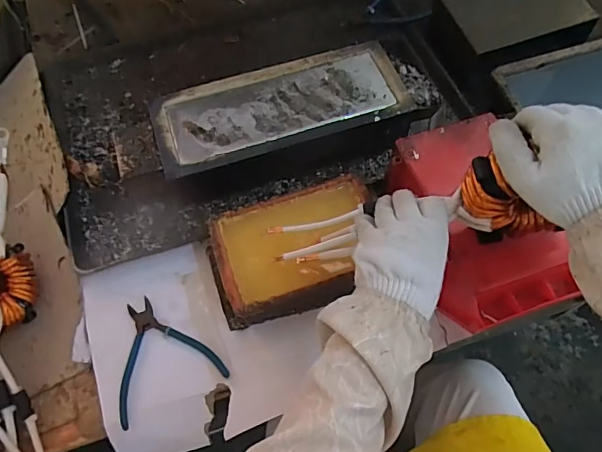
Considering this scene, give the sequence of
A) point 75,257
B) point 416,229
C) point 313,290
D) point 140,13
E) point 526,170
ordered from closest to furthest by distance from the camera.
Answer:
1. point 526,170
2. point 416,229
3. point 313,290
4. point 75,257
5. point 140,13

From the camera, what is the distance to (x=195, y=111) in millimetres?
643

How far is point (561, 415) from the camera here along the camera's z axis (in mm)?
1275

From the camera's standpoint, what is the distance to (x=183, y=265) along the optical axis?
2.064 feet

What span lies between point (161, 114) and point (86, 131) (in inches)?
6.77

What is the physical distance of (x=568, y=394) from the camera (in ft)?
4.187

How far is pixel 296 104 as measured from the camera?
64.4 centimetres

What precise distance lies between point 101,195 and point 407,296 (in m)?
0.483

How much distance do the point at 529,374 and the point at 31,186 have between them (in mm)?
1288

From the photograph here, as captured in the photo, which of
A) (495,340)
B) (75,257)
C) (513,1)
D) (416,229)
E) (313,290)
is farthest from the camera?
(495,340)

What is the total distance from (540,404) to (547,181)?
3.792 feet

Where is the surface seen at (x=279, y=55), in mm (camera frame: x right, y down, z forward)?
(-36, -283, 794)

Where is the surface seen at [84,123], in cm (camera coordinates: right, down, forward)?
(-33.9, -16.0, 74.7)

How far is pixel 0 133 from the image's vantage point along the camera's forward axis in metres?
0.641

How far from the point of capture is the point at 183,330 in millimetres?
588

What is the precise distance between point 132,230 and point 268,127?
0.769ft

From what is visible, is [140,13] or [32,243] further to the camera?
[140,13]

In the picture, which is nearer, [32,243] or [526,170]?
[526,170]

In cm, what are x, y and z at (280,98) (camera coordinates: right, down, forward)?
(-2.8, -17.4, 65.1)

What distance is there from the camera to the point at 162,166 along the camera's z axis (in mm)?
600

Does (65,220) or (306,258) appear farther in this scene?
(65,220)

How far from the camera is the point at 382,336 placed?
1.191 feet

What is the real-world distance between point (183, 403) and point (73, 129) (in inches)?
18.12
